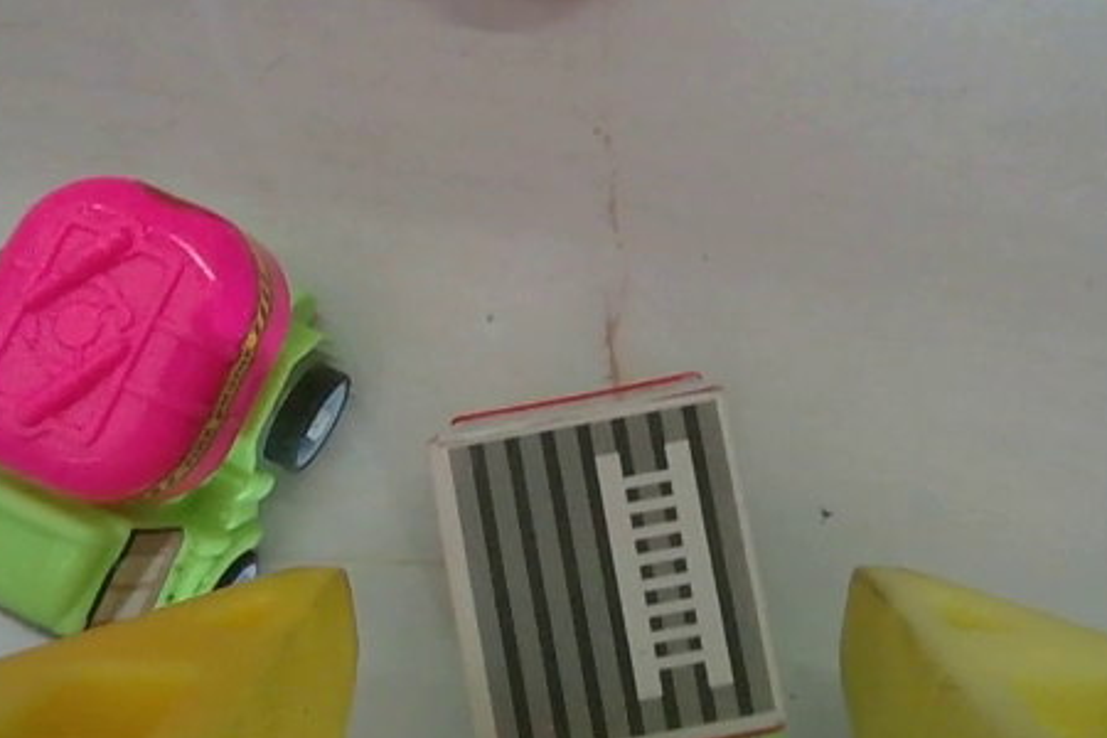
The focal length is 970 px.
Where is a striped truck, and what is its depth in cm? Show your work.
Pixel: (606, 606)
Edge pixels: (464, 657), (764, 600)
Size in the image = √((764 − 464)² + (657 − 600)²) = 305 px
True size ≈ 2.6 cm
Depth = focal length × true size ÷ size in the image = 970 × 2.6 ÷ 305 = 8.3 cm
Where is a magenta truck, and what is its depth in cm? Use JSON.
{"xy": [114, 384], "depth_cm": 8.5}
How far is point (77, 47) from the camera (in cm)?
12.5
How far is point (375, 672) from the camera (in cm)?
11.5
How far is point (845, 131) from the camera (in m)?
0.121
